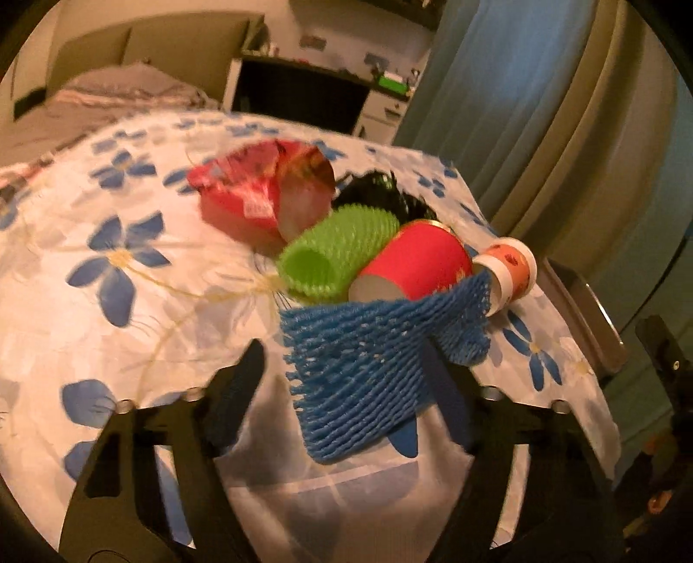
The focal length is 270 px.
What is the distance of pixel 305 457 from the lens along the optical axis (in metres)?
0.108

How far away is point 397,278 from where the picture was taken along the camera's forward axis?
14.7 centimetres

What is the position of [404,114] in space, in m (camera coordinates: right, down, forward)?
(0.321, -0.853, 1.183)

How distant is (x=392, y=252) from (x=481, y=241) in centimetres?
29.4

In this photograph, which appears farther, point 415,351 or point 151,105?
point 151,105

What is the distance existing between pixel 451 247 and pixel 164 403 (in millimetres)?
209

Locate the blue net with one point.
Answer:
[368,368]

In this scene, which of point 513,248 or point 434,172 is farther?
point 434,172

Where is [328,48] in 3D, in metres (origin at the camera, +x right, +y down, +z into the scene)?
(-0.102, -1.549, 1.305)

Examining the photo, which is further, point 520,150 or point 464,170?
point 464,170

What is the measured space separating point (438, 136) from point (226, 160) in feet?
3.195

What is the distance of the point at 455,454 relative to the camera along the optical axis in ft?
0.421

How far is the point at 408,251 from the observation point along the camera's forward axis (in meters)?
0.169

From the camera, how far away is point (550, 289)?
0.321 m

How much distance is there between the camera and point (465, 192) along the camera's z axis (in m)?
0.550

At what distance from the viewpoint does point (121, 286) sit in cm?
13.1

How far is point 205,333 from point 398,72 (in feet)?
6.712

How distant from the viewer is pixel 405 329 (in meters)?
0.128
